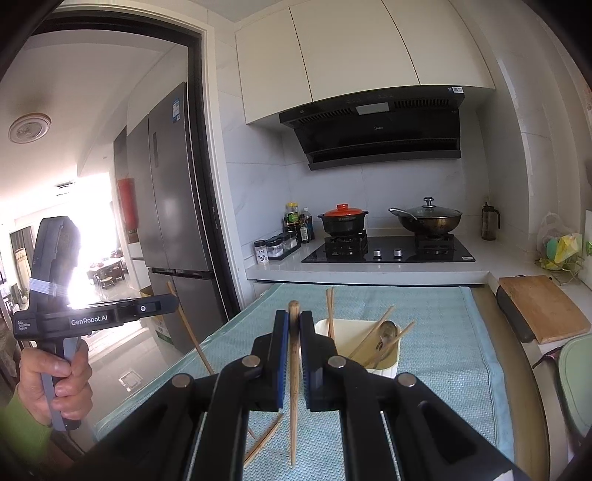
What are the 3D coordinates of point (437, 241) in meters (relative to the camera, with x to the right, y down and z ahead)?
(0.620, -0.061, 0.835)

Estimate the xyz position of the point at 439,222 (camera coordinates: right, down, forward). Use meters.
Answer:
(0.589, -0.133, 0.774)

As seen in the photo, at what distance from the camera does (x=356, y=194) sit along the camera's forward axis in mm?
1270

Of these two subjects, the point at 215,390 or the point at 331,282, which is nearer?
the point at 215,390

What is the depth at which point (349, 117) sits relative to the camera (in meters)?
0.951

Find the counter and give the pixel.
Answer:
[555, 394]

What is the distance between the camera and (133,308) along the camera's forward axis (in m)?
0.162

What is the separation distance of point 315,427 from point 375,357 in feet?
0.545

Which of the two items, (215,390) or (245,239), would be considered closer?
(215,390)

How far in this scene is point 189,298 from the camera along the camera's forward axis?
50.04 inches

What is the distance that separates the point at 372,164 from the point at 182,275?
127.9cm

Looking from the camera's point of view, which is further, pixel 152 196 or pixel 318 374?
pixel 152 196

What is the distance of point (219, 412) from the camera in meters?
0.051

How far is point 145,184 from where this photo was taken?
1.211 metres

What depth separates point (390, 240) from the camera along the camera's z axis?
1.107m

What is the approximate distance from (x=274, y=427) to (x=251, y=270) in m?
0.779

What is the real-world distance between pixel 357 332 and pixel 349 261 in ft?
1.763

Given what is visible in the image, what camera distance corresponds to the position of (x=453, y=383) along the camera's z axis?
12.08 inches
